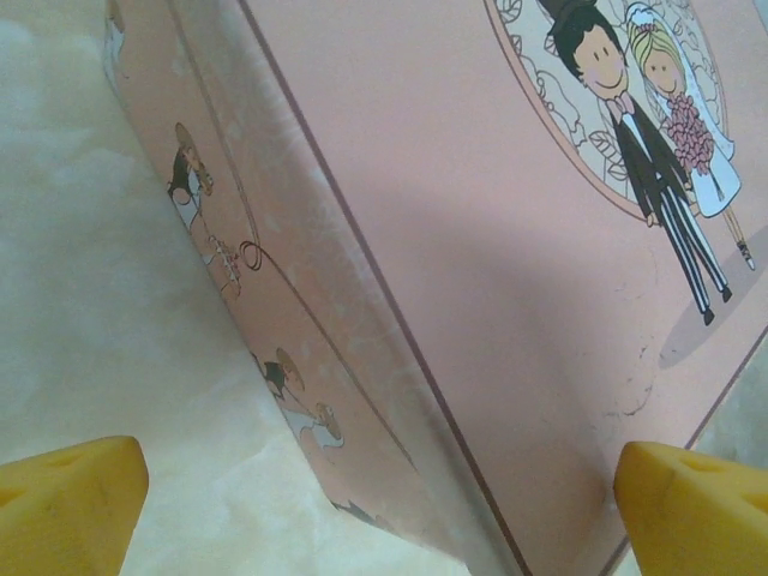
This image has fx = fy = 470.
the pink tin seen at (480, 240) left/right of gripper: right
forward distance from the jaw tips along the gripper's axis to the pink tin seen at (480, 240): 17 millimeters
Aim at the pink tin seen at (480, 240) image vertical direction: up
